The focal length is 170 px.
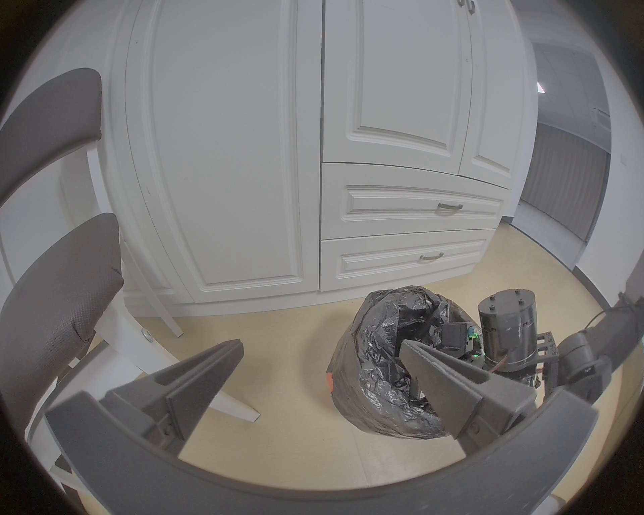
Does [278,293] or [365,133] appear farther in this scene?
[278,293]

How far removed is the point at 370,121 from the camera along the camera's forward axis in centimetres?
28.7

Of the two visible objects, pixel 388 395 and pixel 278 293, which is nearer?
pixel 388 395

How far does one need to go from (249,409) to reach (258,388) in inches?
4.10

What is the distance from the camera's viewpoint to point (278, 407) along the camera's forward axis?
1.077 feet

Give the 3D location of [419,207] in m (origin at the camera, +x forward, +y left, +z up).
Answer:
(0.428, -0.269, 0.138)

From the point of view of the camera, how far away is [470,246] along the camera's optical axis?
1.918 ft

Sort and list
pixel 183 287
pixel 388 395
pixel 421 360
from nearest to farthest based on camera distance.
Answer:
1. pixel 421 360
2. pixel 388 395
3. pixel 183 287

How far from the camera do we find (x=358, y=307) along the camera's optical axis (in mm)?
588

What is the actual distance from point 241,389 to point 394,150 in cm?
68.4

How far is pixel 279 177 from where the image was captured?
324 mm

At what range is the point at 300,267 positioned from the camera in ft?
1.54

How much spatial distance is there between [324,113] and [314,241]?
28.2 cm

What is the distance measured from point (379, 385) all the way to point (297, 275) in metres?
0.35

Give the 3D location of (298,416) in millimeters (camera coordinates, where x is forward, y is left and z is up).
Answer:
(314, 55, -369)

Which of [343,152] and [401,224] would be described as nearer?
[343,152]

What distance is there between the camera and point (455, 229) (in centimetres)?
50.6

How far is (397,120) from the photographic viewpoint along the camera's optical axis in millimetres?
291

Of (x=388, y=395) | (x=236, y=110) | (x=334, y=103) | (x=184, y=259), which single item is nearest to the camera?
(x=388, y=395)

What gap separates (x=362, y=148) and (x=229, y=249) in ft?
1.24

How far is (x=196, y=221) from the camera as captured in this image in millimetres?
333

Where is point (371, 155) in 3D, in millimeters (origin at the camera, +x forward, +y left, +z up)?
(330, -106, 218)

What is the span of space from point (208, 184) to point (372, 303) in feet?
1.29
